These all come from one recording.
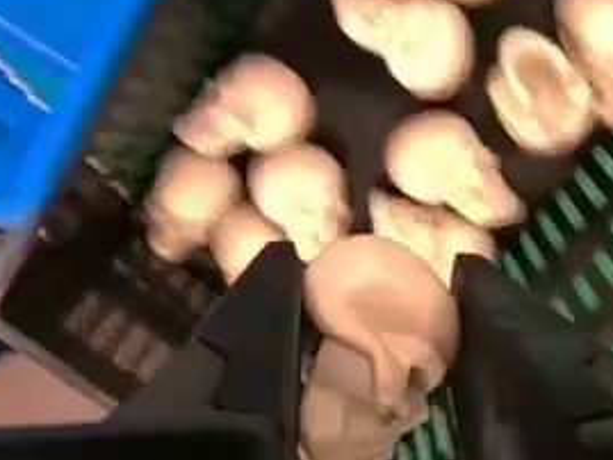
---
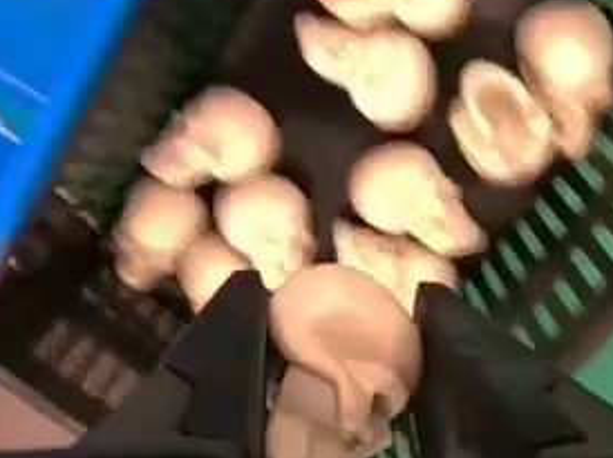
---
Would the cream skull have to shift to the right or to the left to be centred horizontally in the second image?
left

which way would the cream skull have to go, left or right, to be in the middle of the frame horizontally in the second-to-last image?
left

